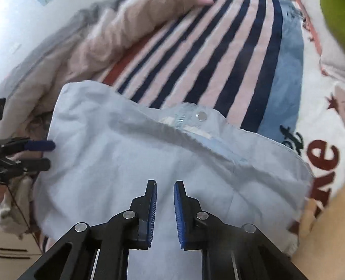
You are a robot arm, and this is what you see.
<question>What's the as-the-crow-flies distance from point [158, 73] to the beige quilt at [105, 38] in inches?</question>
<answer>10.5</answer>
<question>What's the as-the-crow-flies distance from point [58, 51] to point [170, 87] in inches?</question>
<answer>17.2</answer>
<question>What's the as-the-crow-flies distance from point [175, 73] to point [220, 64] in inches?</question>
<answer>4.2</answer>
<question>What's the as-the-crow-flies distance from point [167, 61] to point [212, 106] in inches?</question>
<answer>7.6</answer>
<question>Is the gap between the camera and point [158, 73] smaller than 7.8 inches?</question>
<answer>No.</answer>
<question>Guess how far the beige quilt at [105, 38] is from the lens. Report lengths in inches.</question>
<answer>16.2</answer>
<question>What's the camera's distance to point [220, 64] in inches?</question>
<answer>12.3</answer>
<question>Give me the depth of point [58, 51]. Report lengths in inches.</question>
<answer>14.5</answer>
